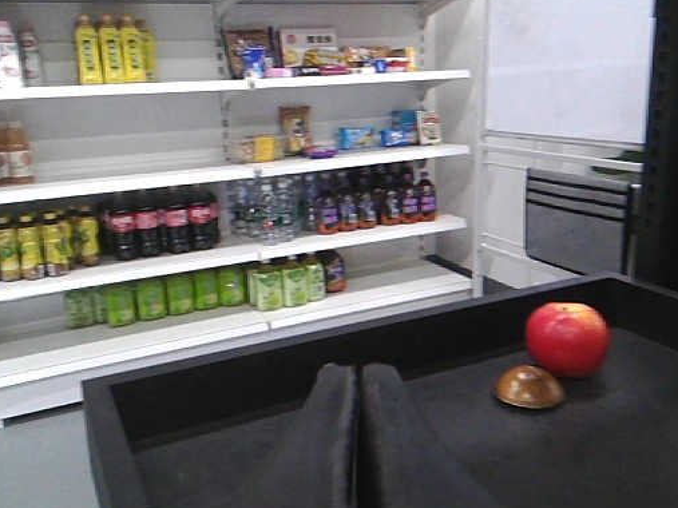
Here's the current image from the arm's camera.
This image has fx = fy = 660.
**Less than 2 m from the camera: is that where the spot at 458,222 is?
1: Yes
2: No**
2

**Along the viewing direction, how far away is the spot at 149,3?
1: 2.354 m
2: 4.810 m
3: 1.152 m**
1

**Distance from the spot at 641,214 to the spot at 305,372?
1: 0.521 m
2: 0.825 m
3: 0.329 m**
1

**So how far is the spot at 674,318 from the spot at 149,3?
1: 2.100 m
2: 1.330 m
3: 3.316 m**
1

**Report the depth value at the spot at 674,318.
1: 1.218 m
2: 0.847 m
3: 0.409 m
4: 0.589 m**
2

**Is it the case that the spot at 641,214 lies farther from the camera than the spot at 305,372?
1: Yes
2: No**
1

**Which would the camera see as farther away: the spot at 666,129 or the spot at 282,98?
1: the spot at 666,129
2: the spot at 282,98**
2

